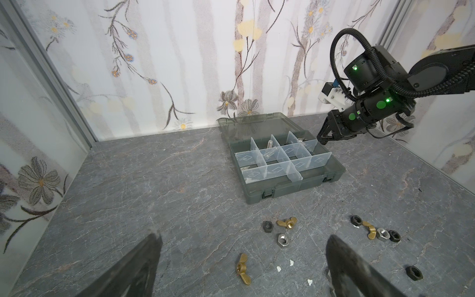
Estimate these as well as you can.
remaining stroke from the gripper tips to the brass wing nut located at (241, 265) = 12.7 centimeters
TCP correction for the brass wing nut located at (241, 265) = Left 0.1 centimeters / down 24.5 centimeters
